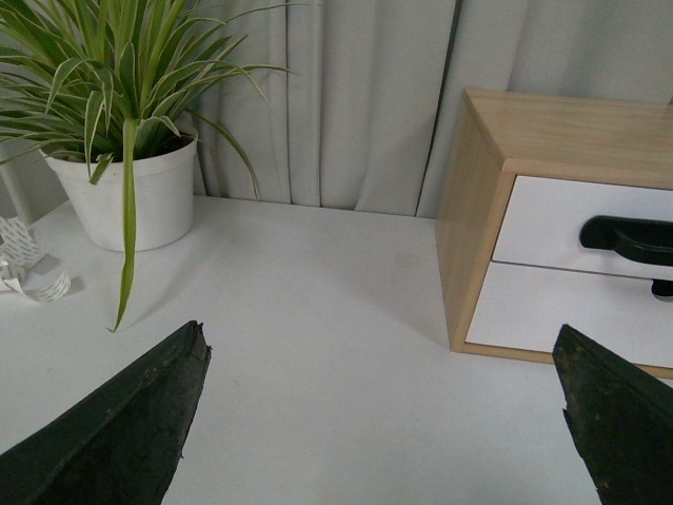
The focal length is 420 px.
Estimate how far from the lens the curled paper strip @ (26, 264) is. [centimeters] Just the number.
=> 52.3
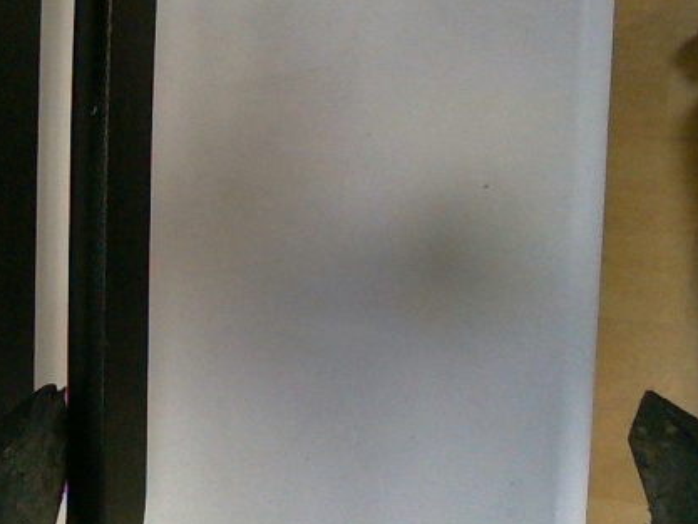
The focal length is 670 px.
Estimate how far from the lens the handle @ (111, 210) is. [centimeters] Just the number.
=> 9.0
